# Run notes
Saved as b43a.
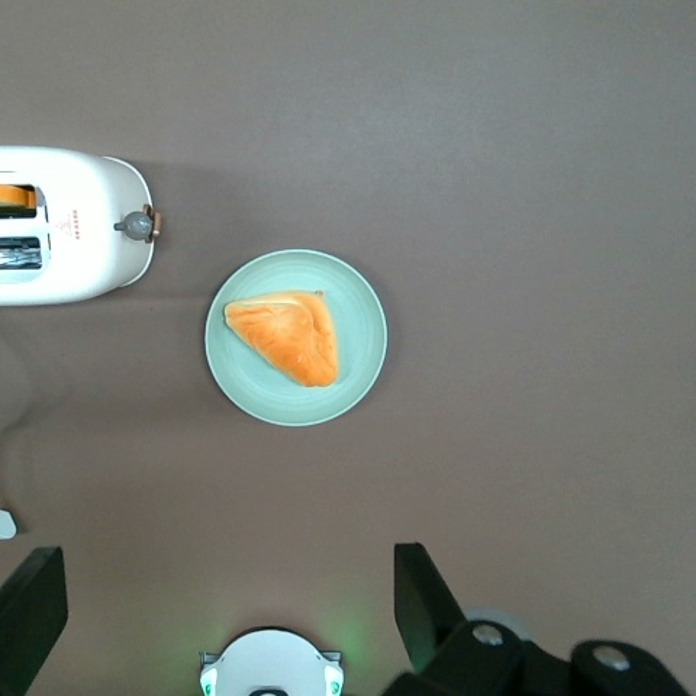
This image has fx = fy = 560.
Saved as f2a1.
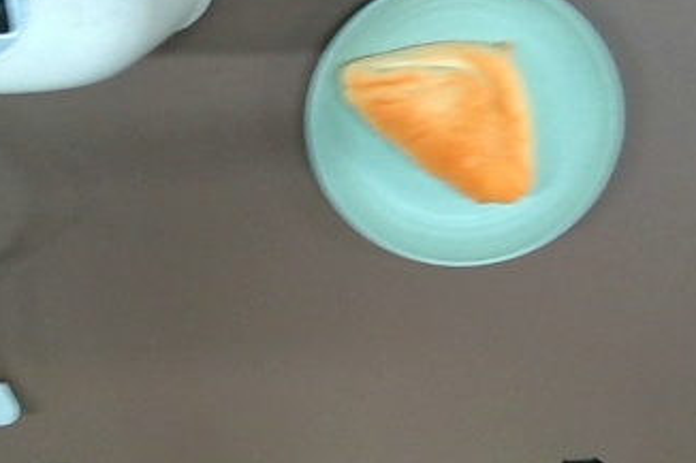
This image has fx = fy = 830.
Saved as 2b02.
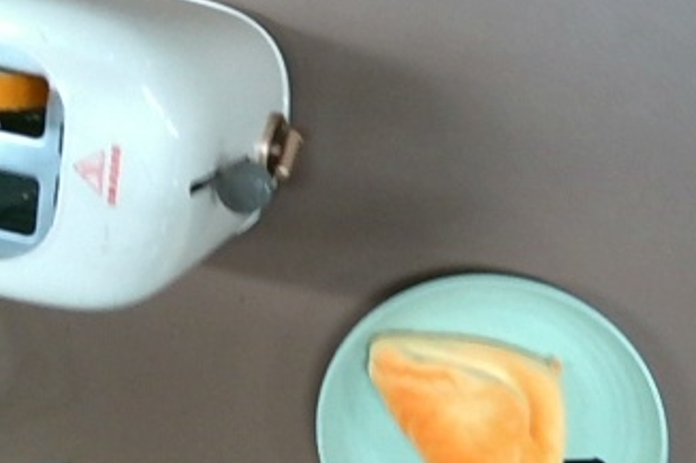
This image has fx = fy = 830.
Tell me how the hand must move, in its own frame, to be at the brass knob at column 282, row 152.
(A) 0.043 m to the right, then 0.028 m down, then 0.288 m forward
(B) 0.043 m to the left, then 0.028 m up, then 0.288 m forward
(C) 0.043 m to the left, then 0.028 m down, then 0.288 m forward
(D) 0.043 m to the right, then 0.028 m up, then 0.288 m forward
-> (B)
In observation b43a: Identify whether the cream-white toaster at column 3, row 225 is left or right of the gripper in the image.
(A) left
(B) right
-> (A)
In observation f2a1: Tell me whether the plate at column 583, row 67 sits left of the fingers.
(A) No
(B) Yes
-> (A)
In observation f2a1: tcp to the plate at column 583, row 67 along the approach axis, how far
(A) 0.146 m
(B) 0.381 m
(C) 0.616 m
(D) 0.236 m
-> (B)
